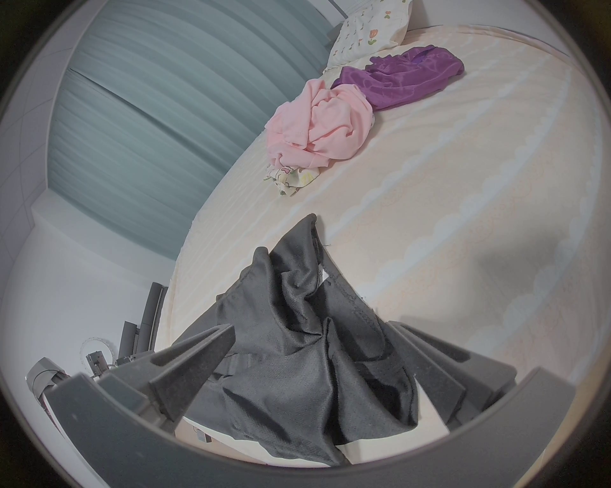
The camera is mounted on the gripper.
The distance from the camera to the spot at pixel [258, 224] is 0.31 metres.
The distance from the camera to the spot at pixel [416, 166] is 0.14 metres.
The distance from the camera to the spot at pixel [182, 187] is 1.44 metres.
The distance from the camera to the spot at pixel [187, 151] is 1.20 metres.
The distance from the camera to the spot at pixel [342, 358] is 0.10 metres.
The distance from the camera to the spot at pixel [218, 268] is 0.36 metres.
